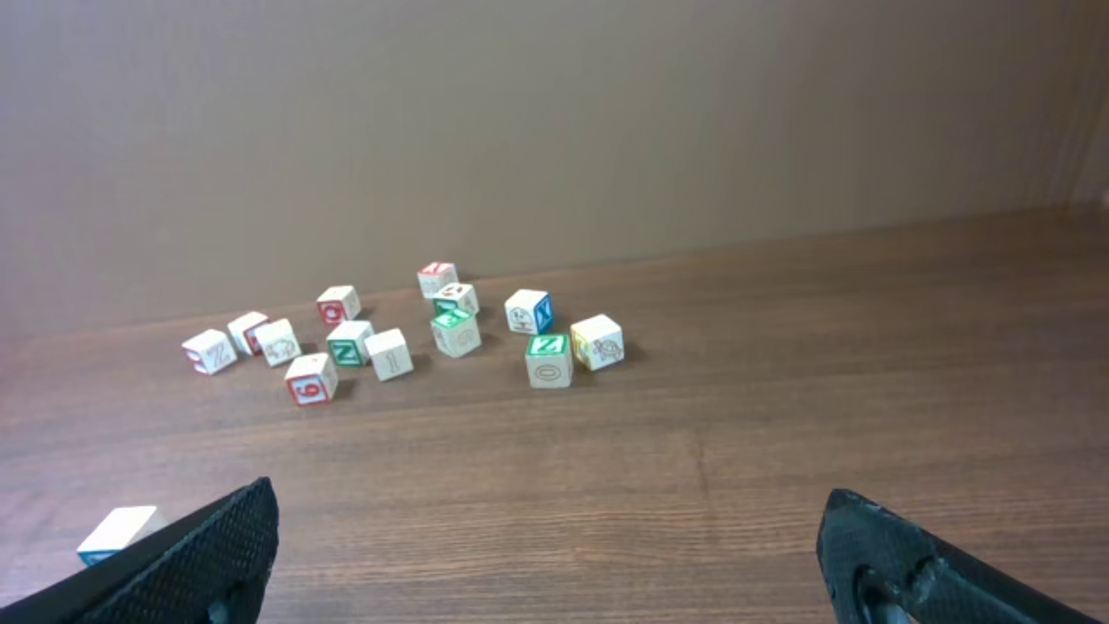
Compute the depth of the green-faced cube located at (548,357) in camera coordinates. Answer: 42.3 cm, roughly.
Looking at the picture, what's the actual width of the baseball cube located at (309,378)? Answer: I'd put it at 3.8 cm.
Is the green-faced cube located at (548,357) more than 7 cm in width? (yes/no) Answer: No.
